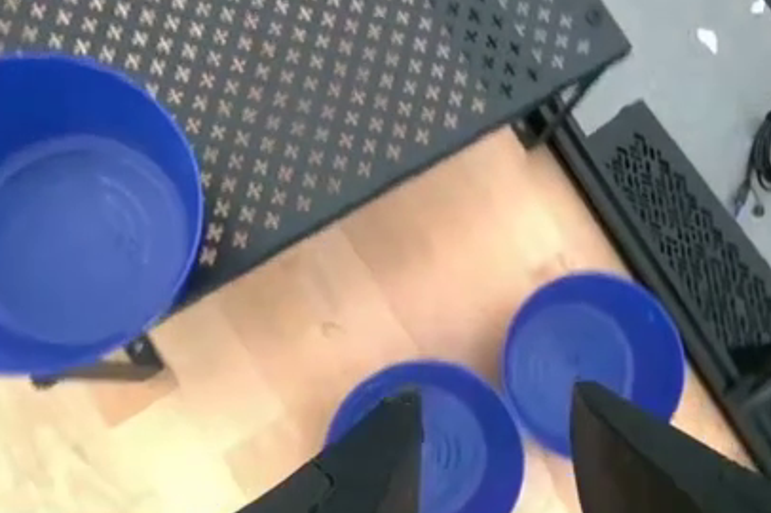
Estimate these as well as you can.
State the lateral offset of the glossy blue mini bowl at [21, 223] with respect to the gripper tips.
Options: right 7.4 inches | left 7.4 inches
left 7.4 inches
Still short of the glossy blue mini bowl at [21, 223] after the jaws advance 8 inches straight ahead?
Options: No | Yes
No
